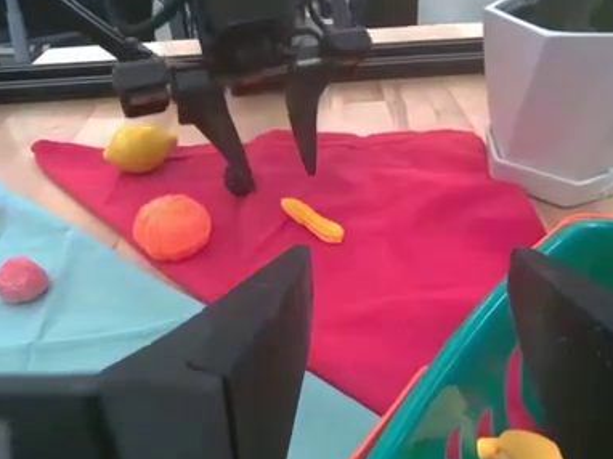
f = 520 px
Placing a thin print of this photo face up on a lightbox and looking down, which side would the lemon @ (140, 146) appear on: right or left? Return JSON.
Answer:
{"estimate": "left"}
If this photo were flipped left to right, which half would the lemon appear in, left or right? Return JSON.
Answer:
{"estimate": "right"}
